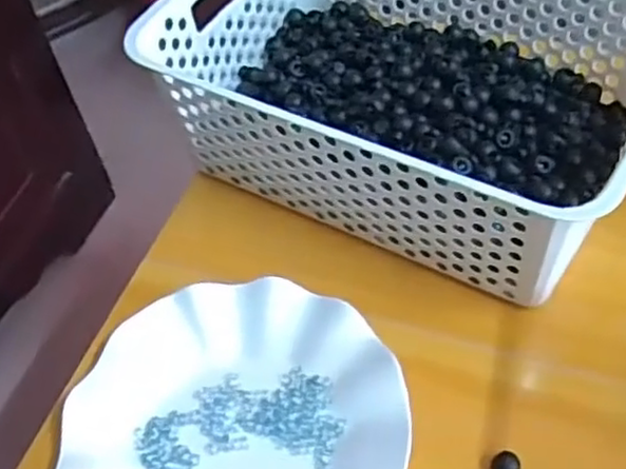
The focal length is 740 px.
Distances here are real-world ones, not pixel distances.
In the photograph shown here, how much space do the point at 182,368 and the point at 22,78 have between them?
62.7 centimetres

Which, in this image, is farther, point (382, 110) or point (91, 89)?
point (91, 89)

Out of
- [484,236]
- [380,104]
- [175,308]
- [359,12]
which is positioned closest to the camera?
[484,236]

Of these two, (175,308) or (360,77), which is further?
(360,77)

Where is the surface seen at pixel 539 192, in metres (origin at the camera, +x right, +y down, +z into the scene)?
(0.141, -0.026, 0.453)

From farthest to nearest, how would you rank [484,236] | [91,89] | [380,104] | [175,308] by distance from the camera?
[91,89], [380,104], [175,308], [484,236]

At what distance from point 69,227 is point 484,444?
0.83 meters

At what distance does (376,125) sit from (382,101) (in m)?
0.02

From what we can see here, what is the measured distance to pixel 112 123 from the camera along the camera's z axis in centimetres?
117.5

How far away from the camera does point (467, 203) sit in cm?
39.4

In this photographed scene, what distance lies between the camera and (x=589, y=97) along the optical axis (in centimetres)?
51.8

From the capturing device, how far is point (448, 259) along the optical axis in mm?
451

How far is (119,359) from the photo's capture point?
1.427 ft

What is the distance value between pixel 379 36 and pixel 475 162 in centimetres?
14.9

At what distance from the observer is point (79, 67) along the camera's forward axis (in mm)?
1135

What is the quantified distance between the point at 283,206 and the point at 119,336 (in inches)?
5.57

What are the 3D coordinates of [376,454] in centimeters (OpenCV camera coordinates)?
(3.4, 11.8, 39.3)

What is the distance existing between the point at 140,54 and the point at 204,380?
20.1 centimetres

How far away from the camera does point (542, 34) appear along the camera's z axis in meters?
0.52

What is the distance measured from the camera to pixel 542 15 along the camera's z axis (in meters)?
0.51

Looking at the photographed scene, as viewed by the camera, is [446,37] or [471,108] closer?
[471,108]

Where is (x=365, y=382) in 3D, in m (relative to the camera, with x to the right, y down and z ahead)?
(0.030, 0.084, 0.417)

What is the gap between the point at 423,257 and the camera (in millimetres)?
465
